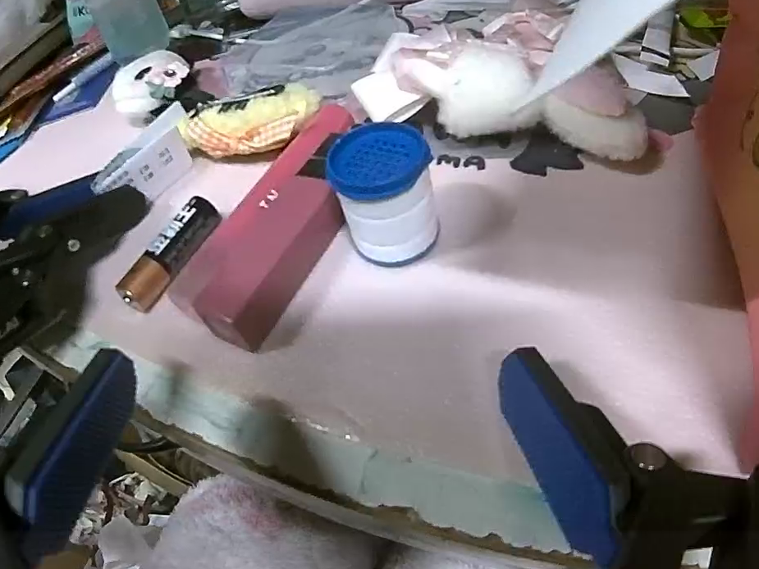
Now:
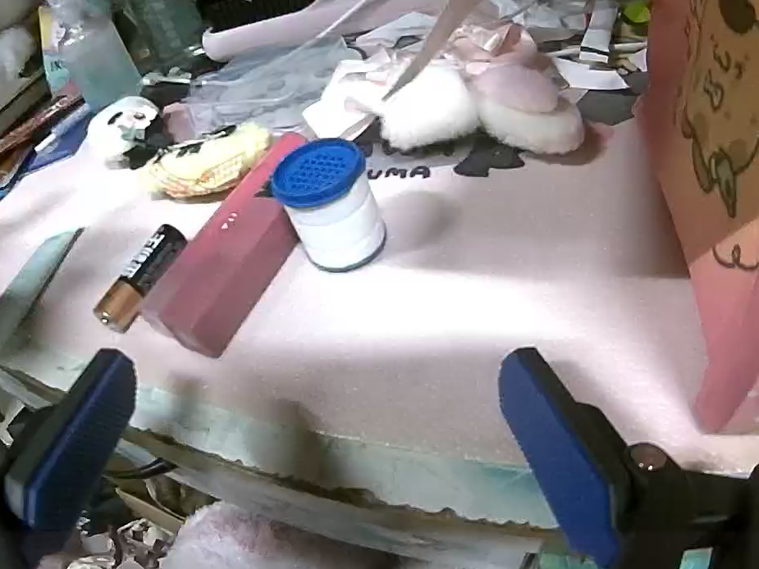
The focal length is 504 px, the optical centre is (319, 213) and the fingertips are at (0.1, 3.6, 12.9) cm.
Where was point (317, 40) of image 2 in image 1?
[361, 6]
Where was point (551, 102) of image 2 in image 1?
[619, 107]
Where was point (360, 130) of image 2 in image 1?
[413, 110]
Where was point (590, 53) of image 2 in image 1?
[650, 54]
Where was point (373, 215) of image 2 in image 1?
[429, 211]
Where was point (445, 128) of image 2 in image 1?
[505, 119]
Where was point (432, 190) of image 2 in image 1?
[487, 184]
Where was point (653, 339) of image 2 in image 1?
[704, 371]
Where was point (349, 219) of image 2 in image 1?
[406, 214]
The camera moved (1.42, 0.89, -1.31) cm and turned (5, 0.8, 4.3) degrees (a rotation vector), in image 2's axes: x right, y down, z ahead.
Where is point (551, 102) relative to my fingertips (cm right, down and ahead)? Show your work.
In image 1: (619, 107)
Lens distortion: too large to triangulate
Depth ≈ 16.6 cm
Right of the camera ≈ 8.4 cm
Down from the camera ≈ -4.0 cm
From the fingertips = (right, down, depth) - fingertips = (8.4, -4.0, 16.6) - (0.1, 3.6, 12.9) = (8.3, -7.6, 3.7) cm
Between the fingers? no
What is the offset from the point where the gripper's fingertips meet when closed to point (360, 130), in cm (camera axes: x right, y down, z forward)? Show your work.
In image 1: (413, 110)
Lens distortion: small
With the camera's turn undone = (413, 110) rotated by (-5, -0.8, -4.3) degrees = (398, 149)
Shift in x = 398 - 360 = 38 px
Pixels from centre = 398 - 319 = 79 px
Depth = (focal length * move right - pixels from centre * move ahead) / shift = (504 * 1.42 - 79 * (-1.31)) / 38 = (715.68 - (-103.49)) / 38 = 819.17 / 38 = 21.6 cm
Right of the camera = (x - centre x) * depth / focal length = (360 - 319) * 21.6 / 504 = 1.8 cm
Down from the camera = (y - centre y) * depth / focal length = (130 - 213) * 21.6 / 504 = -3.6 cm
From the fingertips = (right, down, depth) - fingertips = (1.8, -3.6, 21.6) - (0.1, 3.6, 12.9) = (1.7, -7.2, 8.7) cm
Between the fingers? no
